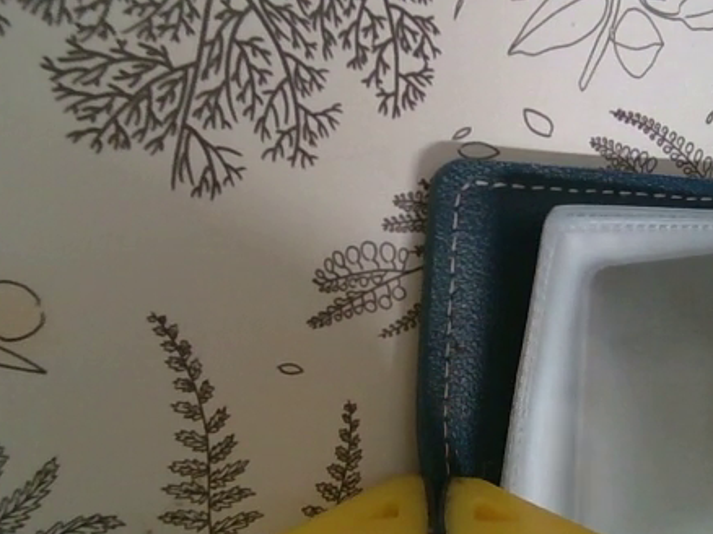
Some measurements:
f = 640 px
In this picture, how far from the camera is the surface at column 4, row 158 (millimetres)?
74 millimetres, roughly.
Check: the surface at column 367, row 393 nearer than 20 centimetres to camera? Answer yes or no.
yes
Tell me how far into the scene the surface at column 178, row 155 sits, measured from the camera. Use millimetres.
The camera is 79 millimetres from the surface at column 178, row 155.
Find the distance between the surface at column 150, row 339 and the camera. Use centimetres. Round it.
Around 8 centimetres.
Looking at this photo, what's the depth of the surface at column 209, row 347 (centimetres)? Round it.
Around 8 centimetres.
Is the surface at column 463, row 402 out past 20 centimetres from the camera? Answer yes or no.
no
